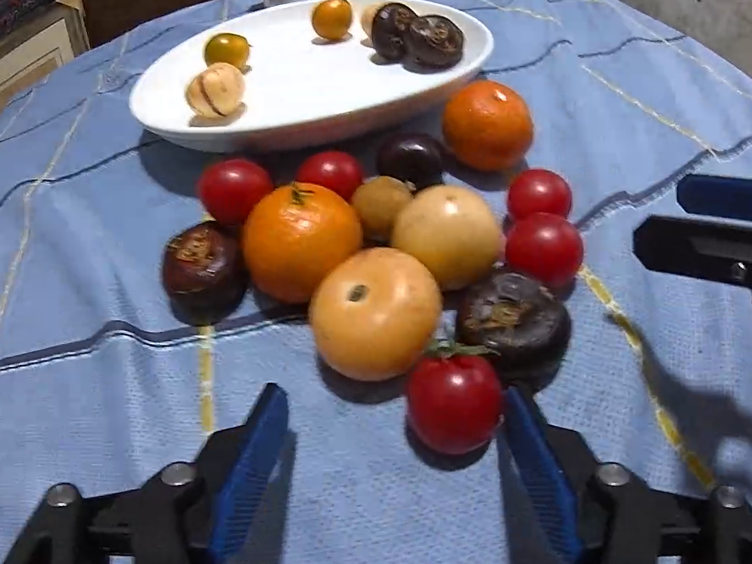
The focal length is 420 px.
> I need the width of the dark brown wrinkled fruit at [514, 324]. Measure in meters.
0.036 meters
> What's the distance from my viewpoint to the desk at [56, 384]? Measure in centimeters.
14.4 centimeters
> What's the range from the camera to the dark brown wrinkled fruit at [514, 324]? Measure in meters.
0.133 meters
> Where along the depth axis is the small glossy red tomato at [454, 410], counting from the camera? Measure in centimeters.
11.4 centimeters
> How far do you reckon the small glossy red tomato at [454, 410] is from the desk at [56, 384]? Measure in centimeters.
17.3 centimeters
